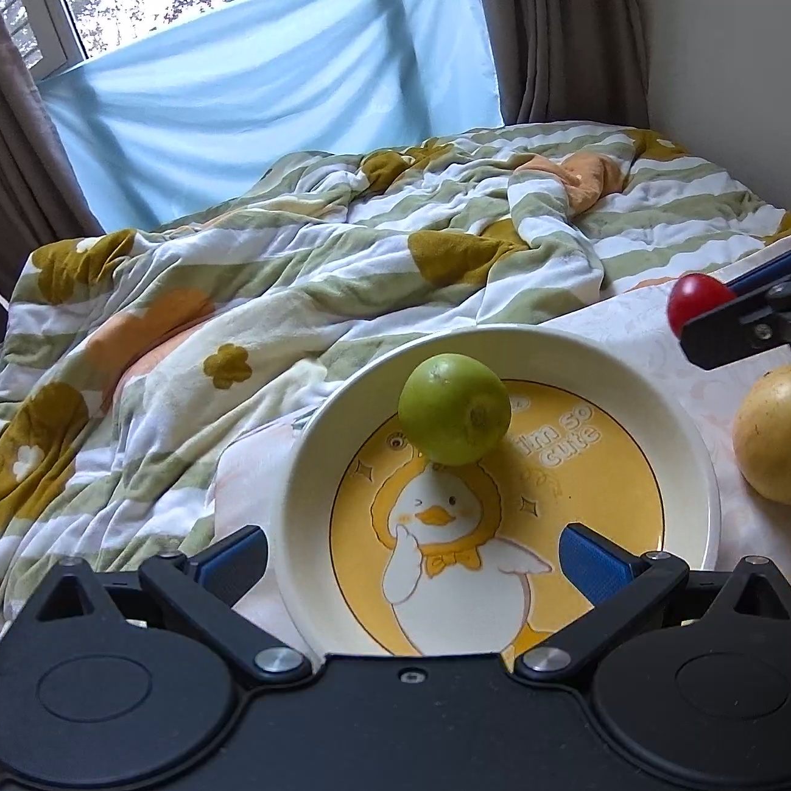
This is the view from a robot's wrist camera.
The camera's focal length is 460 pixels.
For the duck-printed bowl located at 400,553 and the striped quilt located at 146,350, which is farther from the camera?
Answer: the striped quilt
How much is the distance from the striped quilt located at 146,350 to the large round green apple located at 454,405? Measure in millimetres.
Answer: 631 millimetres
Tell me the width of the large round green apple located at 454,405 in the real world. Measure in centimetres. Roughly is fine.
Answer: 5 centimetres
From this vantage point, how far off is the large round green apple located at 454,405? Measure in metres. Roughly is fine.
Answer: 0.19 metres
